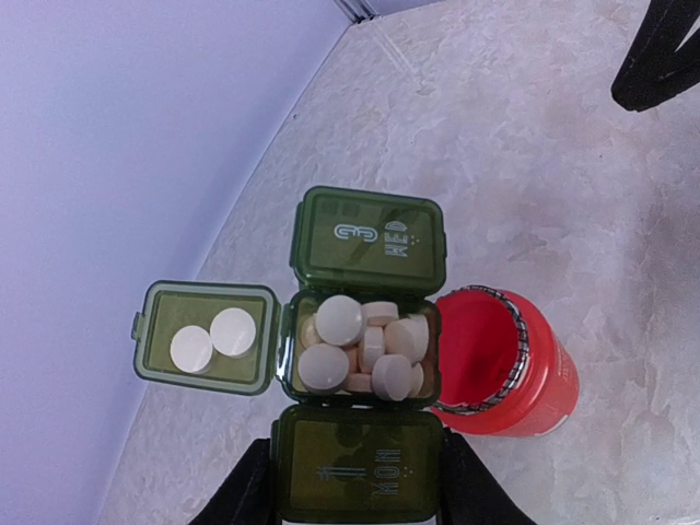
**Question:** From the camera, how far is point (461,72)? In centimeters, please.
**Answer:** Close to 33.1 centimeters.

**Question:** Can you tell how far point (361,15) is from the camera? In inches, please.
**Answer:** 22.9 inches, roughly.

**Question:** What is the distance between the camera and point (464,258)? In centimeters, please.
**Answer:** The depth is 24.9 centimeters.

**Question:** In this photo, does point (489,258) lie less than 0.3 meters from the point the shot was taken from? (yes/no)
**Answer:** yes

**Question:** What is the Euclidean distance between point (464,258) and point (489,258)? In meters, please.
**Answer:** Just about 0.018 meters.

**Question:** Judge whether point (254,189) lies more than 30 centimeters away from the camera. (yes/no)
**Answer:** yes

